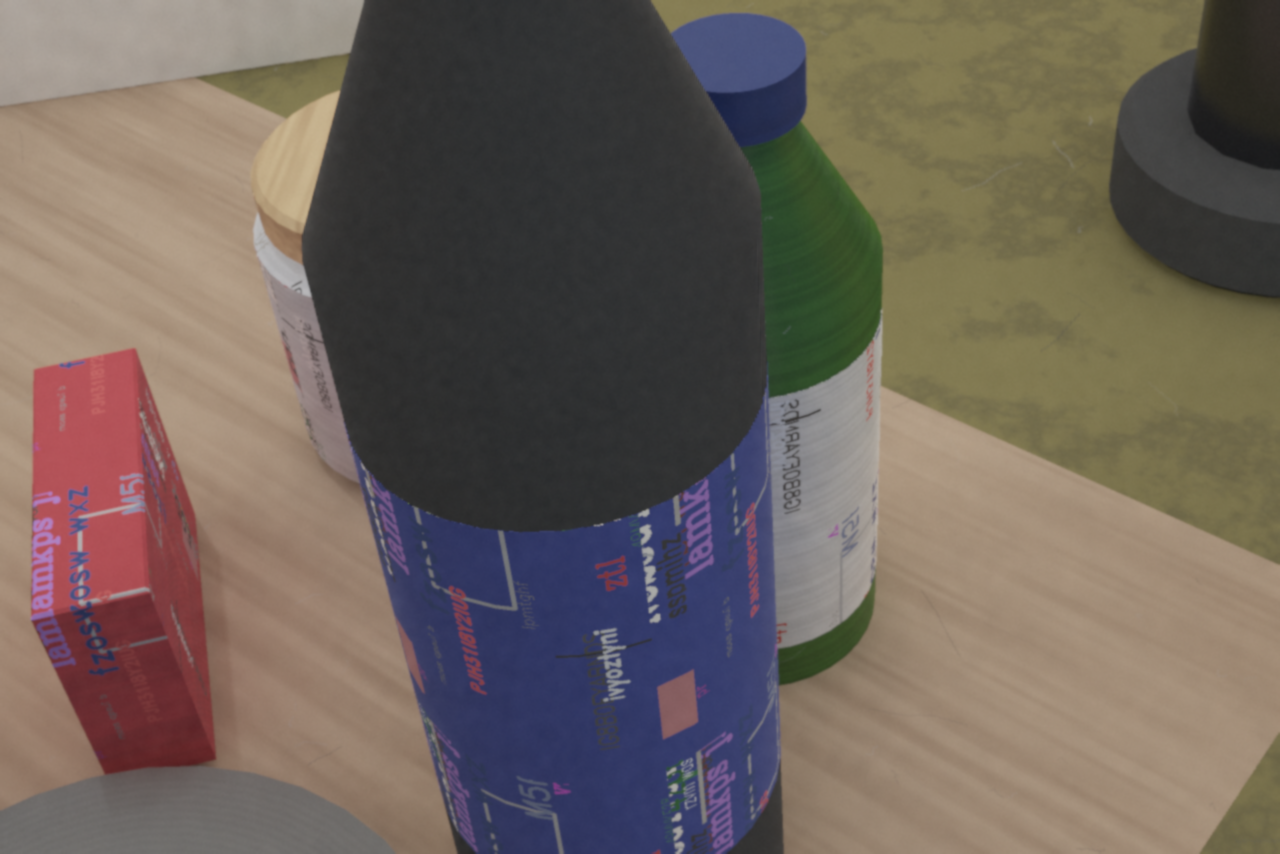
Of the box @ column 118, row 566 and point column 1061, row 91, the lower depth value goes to the box @ column 118, row 566.
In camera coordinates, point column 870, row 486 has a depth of forty-three centimetres.
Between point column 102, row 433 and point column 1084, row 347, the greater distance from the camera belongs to point column 1084, row 347.
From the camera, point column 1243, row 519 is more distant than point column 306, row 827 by seven centimetres.
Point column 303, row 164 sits forty-seven centimetres from the camera.
